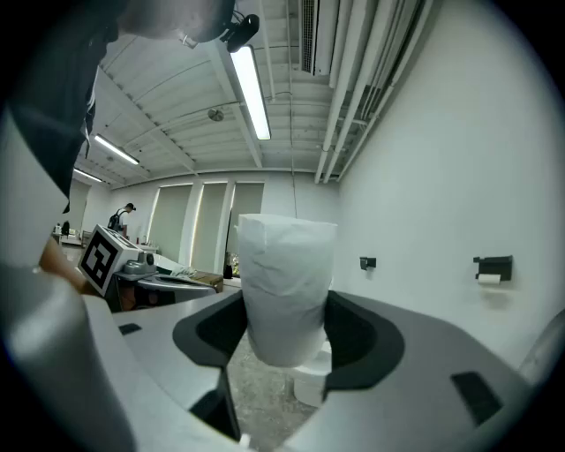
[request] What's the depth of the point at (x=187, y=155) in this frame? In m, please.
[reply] 2.425m
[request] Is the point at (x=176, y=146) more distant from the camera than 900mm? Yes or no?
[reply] yes
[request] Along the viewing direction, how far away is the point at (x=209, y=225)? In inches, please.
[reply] 108.5in
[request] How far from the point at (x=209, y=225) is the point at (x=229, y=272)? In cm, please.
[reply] 112.9cm
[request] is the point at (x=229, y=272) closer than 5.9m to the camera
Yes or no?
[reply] yes
